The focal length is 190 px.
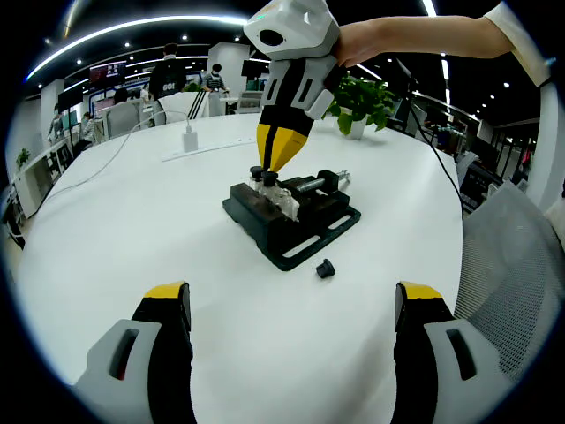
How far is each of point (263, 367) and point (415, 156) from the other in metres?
0.968

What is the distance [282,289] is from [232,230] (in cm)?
9.5

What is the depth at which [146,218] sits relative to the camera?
0.672ft

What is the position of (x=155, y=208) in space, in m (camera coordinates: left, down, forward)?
(0.196, 0.001, 0.227)

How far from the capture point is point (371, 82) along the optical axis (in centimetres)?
59.0

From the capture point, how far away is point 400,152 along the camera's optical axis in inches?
28.59

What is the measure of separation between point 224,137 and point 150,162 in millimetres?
270

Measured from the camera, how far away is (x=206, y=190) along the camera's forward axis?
28.0cm

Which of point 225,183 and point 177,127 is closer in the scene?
point 225,183

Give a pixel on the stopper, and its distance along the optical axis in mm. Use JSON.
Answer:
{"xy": [326, 269], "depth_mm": 168}

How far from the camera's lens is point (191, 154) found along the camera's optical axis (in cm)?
41.4

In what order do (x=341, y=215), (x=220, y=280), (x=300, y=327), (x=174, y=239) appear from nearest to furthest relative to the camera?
(x=300, y=327) < (x=220, y=280) < (x=174, y=239) < (x=341, y=215)

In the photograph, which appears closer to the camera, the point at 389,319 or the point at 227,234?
the point at 389,319

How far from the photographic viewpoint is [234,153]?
43.6 centimetres

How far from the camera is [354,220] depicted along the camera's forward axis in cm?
24.7

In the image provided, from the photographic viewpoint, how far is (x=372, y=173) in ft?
1.396

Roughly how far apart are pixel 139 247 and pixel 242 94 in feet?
10.222

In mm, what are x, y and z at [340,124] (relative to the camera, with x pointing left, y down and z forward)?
(-209, -331, 685)
